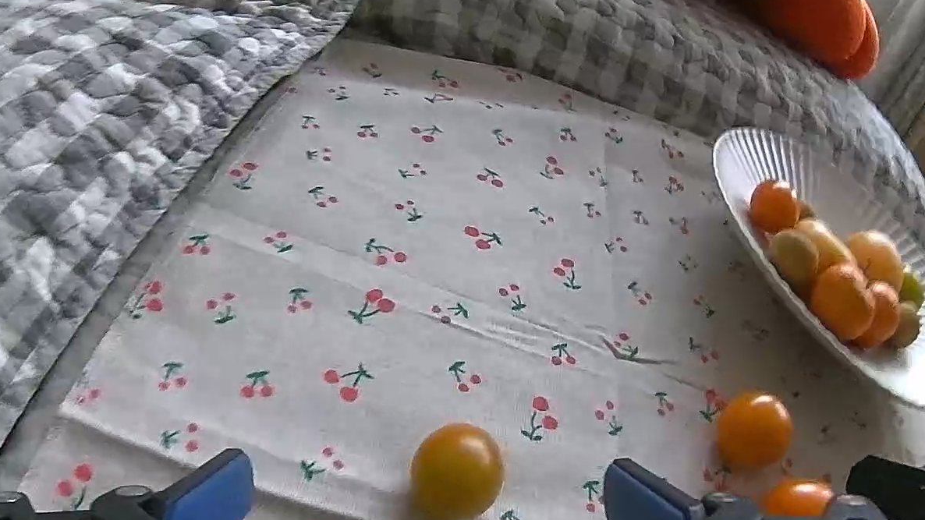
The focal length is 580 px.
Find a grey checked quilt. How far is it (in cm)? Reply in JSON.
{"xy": [5, 143], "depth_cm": 16.1}
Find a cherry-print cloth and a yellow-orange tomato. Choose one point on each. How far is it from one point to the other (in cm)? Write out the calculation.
Cherry-print cloth: pixel (425, 245), depth ≈ 25.0 cm
Yellow-orange tomato: pixel (455, 469), depth ≈ 16.7 cm
Gap in the image plane ≈ 7.8 cm
Depth gap = 25.0 - 16.7 = 8.3 cm
Straight-line distance = √(gap in the image plane² + depth gap²) = √(7.8² + 8.3²) = 11.4 cm
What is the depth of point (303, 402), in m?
0.193
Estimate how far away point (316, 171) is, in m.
0.262
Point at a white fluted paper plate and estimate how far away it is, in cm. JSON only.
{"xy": [741, 153], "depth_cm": 30.8}
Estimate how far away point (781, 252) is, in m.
0.249
